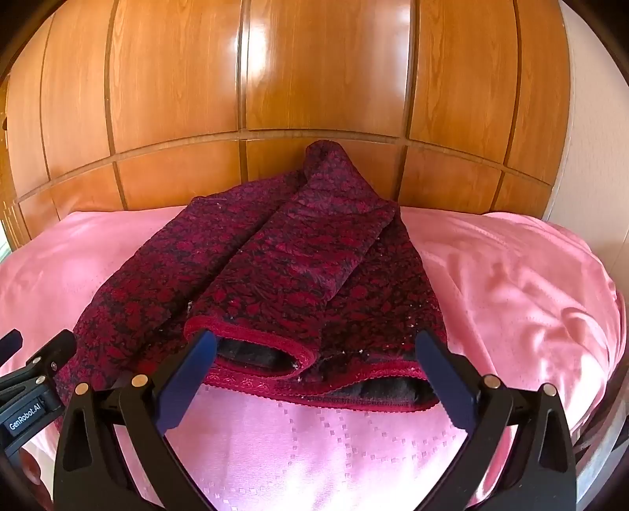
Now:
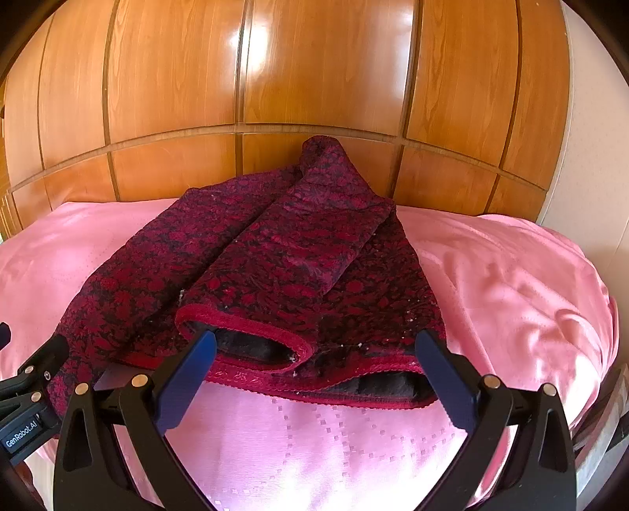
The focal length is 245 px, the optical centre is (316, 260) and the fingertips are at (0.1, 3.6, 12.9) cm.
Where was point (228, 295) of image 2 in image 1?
[233, 306]
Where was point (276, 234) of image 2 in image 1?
[280, 243]
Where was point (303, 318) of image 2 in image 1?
[306, 326]
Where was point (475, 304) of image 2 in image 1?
[479, 305]
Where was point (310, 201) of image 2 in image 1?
[314, 207]
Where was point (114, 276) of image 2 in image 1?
[123, 287]
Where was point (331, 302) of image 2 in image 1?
[335, 308]
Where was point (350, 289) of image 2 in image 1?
[354, 295]
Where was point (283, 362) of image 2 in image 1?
[287, 369]
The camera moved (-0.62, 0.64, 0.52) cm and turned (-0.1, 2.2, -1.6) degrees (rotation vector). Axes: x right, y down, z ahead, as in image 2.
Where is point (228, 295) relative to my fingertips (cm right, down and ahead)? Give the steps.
Match in image 1: (233, 306)
Lens distortion: small
Without the rotation = (233, 306) rotated by (0.1, -2.2, 1.6) degrees = (221, 304)
Parallax in y = 304 - 295 = 9 px, too small to triangulate
Depth by eye ≈ 14.7 cm
Right of the camera ≈ -5.6 cm
Down from the camera ≈ 2.2 cm
From the fingertips = (right, down, depth) - fingertips = (-5.6, 2.2, 14.7) - (0.1, 3.6, 12.9) = (-5.7, -1.4, 1.8) cm
If I closed now, would that point be between the fingertips? no
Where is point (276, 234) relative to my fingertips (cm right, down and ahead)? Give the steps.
Match in image 1: (280, 243)
Lens distortion: small
Without the rotation = (280, 243) rotated by (0.1, -2.2, 1.6) degrees = (271, 241)
Parallax in y = 241 - 234 = 7 px, too small to triangulate
Depth by eye ≈ 26.0 cm
Right of the camera = (x - centre x) · depth / focal length = (276 - 316) · 26.0 / 245 = -4.2 cm
Down from the camera = (y - centre y) · depth / focal length = (234 - 260) · 26.0 / 245 = -2.8 cm
From the fingertips = (right, down, depth) - fingertips = (-4.2, -2.8, 26.0) - (0.1, 3.6, 12.9) = (-4.3, -6.4, 13.1) cm
If I closed now, would that point be between the fingertips? no
